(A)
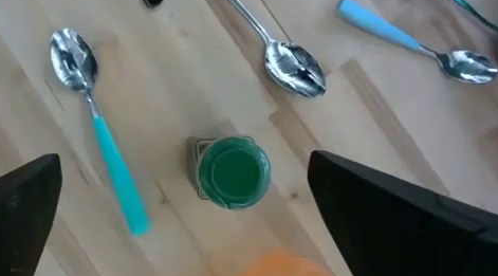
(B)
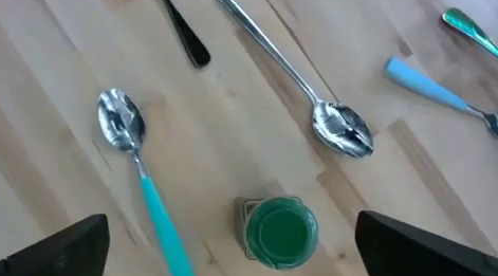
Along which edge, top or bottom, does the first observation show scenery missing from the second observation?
bottom
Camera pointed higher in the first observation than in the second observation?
no
